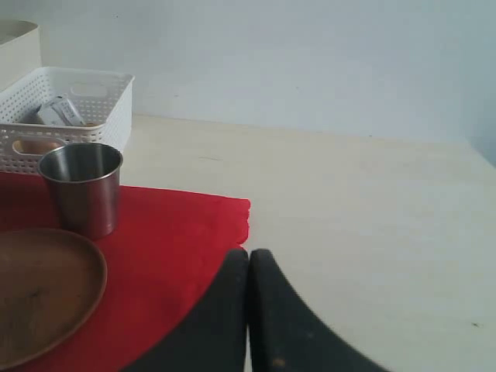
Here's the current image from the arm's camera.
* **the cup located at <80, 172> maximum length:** 0.09 m.
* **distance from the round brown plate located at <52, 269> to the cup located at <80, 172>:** 0.11 m.
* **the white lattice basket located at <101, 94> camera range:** 0.62 m.
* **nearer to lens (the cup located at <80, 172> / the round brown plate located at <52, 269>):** The round brown plate.
